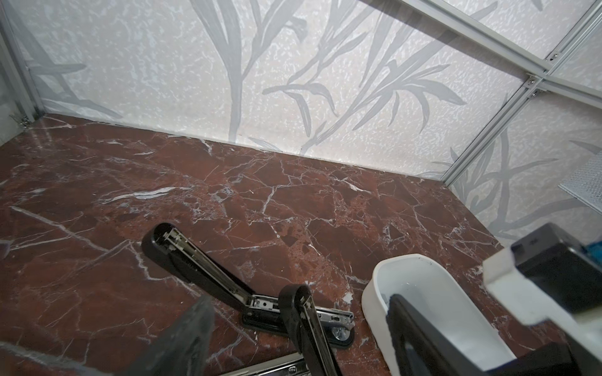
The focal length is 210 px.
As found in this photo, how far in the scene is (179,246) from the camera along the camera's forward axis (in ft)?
0.68

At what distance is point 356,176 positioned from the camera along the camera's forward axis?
0.61m

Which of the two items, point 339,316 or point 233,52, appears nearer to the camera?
point 339,316

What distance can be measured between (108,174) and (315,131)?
0.47 meters

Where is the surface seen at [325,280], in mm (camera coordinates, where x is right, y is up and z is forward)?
(43, -145, 348)

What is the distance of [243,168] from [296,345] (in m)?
0.35

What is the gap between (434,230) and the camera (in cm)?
55.1

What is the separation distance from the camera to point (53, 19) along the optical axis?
0.37m

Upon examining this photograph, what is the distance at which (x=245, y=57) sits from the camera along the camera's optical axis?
0.46 meters

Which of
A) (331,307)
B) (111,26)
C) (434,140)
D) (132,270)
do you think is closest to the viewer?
(132,270)

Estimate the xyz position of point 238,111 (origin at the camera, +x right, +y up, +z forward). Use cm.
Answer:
(-15.6, 17.7, 53.1)

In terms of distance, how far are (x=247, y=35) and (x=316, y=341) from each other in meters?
0.51

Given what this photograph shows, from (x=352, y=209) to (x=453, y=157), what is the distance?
548mm

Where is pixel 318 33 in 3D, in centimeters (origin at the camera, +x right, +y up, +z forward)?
(4.1, 31.5, 46.2)

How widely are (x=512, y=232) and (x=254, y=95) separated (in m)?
0.84

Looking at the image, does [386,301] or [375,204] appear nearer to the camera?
[386,301]

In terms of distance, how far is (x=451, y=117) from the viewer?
0.68m

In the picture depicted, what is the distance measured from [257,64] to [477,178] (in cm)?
80.9

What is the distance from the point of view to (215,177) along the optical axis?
1.428ft

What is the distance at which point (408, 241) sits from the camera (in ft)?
1.59

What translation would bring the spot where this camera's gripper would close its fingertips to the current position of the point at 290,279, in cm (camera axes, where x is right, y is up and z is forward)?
(-1.4, -8.5, 23.6)

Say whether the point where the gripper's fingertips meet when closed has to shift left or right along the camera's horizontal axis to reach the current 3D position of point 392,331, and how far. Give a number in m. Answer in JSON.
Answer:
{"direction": "right", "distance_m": 0.040}

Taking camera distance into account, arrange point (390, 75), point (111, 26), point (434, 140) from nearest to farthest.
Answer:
point (111, 26)
point (390, 75)
point (434, 140)

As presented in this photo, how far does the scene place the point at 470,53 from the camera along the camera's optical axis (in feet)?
1.82

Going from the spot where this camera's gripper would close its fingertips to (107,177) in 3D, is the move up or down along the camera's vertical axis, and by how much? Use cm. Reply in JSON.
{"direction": "up", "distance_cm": 6.6}

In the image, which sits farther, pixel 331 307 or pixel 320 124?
pixel 320 124

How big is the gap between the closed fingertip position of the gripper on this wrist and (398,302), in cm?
4.2
